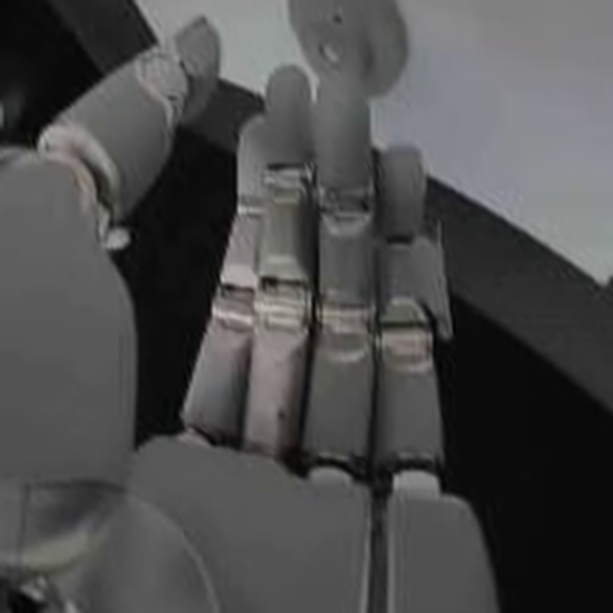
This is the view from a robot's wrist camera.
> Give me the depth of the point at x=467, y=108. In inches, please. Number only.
6.3
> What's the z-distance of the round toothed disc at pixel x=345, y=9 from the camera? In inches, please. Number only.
5.5
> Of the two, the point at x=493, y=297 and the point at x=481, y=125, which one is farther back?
point at x=493, y=297
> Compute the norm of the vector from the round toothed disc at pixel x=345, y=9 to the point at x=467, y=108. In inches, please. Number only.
2.5
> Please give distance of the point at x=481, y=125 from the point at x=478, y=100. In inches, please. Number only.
0.5
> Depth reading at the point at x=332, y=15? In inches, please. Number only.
5.7
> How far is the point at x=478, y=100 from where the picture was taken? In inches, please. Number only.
6.0
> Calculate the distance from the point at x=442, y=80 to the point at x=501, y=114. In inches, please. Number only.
1.1
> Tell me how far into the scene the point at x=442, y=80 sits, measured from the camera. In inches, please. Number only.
6.2
